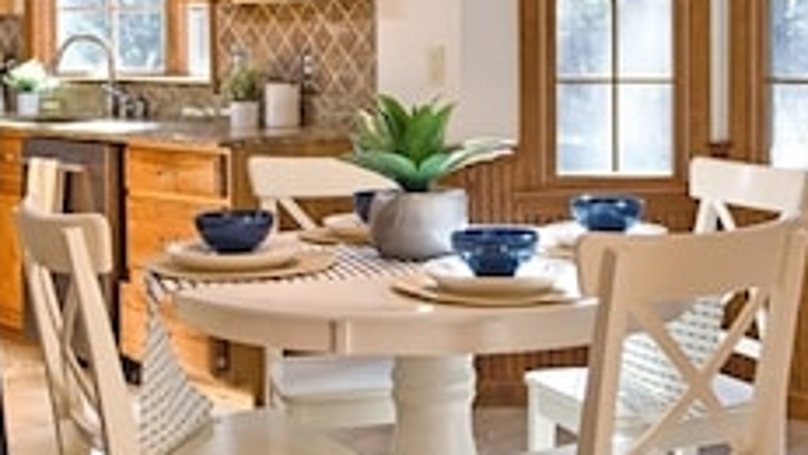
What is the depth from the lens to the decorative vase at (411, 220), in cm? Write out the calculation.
Opposite edges: (368, 223), (466, 223)
Physical size parallel to the image plane ≈ 20.7 cm
Apparent size = 466 - 368 = 98 px
Focal length ≈ 1360 px
Distance = focal length × physical size / apparent size = 1360 × 20.7 / 98 = 287.3 cm
